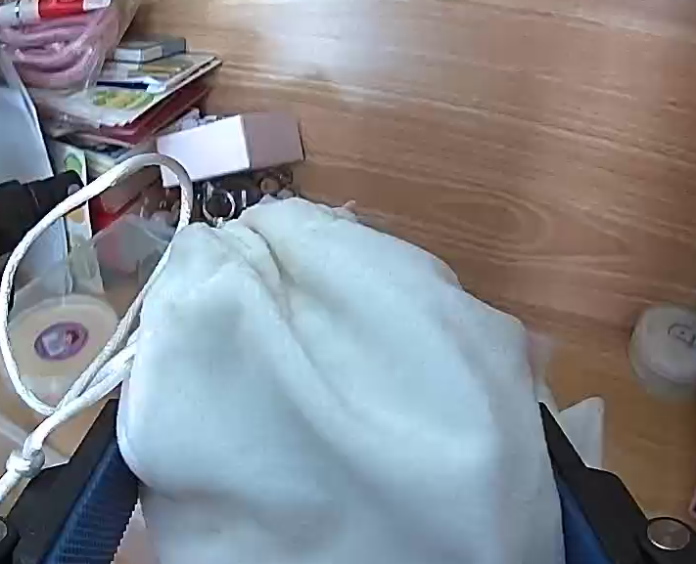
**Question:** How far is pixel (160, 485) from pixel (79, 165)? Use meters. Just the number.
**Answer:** 0.325

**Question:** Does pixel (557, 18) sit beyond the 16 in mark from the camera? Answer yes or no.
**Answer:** No

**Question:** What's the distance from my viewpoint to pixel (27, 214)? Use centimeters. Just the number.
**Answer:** 17.4

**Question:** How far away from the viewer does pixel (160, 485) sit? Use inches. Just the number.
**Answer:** 3.5

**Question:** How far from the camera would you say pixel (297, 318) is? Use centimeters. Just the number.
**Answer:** 9.4

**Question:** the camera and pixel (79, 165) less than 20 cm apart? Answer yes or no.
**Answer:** No

